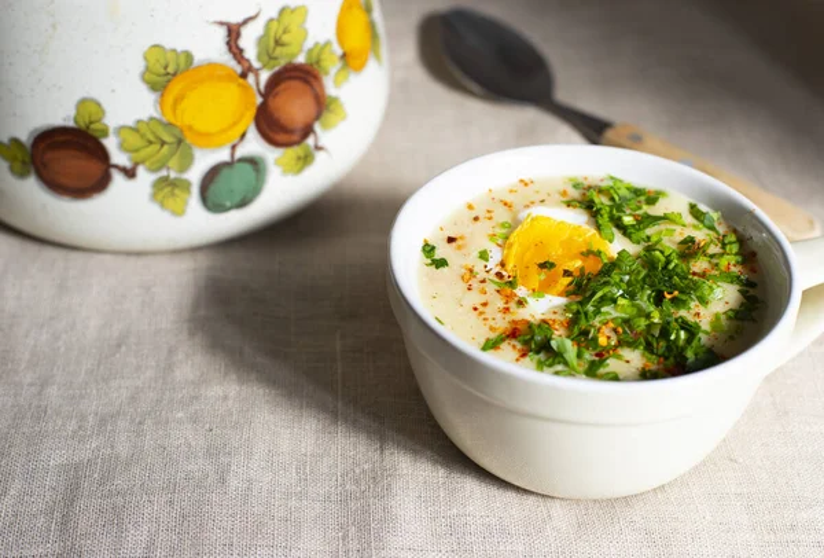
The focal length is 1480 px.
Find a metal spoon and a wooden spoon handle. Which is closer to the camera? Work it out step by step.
Metal spoon: at (534, 85), depth ≈ 59.7 cm
Wooden spoon handle: at (757, 195), depth ≈ 48.5 cm
Compare the depths: 48.5 < 59.7
Closer to the camera: wooden spoon handle
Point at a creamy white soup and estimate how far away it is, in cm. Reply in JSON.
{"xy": [593, 278], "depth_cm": 41.2}
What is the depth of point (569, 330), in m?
0.397
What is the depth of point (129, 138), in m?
0.452
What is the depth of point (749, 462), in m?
0.426
